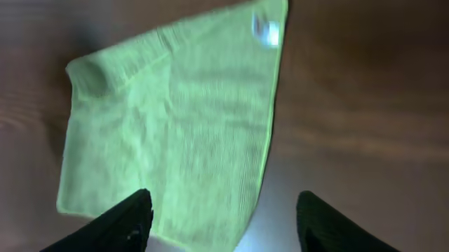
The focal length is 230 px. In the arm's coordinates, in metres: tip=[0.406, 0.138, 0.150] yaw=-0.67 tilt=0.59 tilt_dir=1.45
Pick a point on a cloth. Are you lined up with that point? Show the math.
Cloth: pixel (170, 121)
Going straight down, the gripper lands at: (272, 167)
Gap right in the picture ≈ -0.124 m
Gap up in the picture ≈ 0.051 m
Picture right, in the arm's axes = (cos(yaw), sin(yaw)) = (cos(-0.67), sin(-0.67)) = (0.784, -0.621)
Picture up, in the arm's axes = (-sin(yaw), cos(yaw)) = (0.621, 0.784)
Move = gap right · picture right + gap up · picture up = -0.124 · (0.784, -0.621) + 0.051 · (0.621, 0.784) = (-0.066, 0.117) m
Goal = tip + move = (0.406, 0.138) + (-0.066, 0.117) = (0.340, 0.255) m
Distance to move = √((-0.066)² + 0.117²) = 0.134 m
Lined up (within 0.02 m)? 0.134 ≥ 0.02, so no
